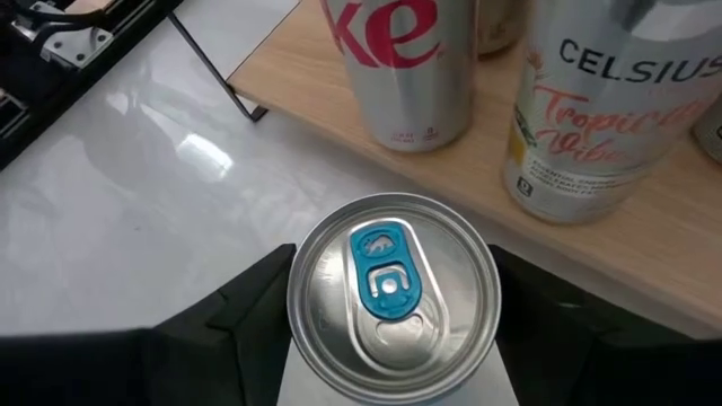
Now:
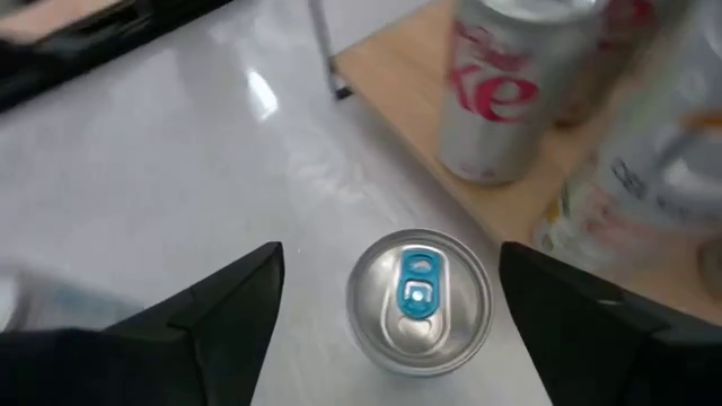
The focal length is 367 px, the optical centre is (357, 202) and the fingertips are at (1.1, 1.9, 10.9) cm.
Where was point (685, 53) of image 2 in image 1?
out of view
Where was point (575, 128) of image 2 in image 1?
[505, 53]
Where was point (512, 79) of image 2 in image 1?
[403, 2]
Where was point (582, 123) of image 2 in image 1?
[511, 47]
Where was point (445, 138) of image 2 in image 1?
[368, 113]
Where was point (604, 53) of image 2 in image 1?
out of view
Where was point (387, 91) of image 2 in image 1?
[296, 91]
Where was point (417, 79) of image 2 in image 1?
[321, 66]
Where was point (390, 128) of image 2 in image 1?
[315, 129]
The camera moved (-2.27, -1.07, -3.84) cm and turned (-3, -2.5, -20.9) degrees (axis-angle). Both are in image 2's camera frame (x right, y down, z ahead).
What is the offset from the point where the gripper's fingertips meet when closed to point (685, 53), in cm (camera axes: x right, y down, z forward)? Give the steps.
Same point in image 1: out of view, so can't triangulate
Estimated depth ≈ 11.3 cm
Right of the camera = (x − centre x) × depth ÷ focal length = (685 − 357) × 11.3 ÷ 367 = 10.1 cm
Down from the camera = (y − centre y) × depth ÷ focal length = (53 − 202) × 11.3 ÷ 367 = -4.6 cm
Offset = (right, down, depth) − fingertips = (10.1, -4.6, 11.3) − (1.1, 1.9, 10.9) = (9.0, -6.5, 0.4) cm
Between the fingers? no
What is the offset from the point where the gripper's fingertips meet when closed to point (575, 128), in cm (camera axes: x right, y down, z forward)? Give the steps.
Same point in image 1: (505, 53)
Lens distortion: small
With the camera's turn undone = (505, 53) rotated by (3, 2.5, 20.9) degrees = (576, 96)
Disparity in y = 96 − 128 = -32 px
Pixels from centre = 96 − 202 = -106 px
Depth = (focal length × move down − pixels from centre × move ahead) ÷ disparity = (367 × (-1.07) − (-106) × (-3.84)) ÷ (-32) = (-392.69 − 407.04) ÷ (-32) = -799.73 ÷ (-32) = 25.0 cm
Right of the camera ≈ 15.1 cm
Down from the camera ≈ -5.1 cm
Offset = (right, down, depth) − fingertips = (15.1, -5.1, 25.0) − (1.1, 1.9, 10.9) = (14.0, -7.0, 14.1) cm
Between the fingers? no
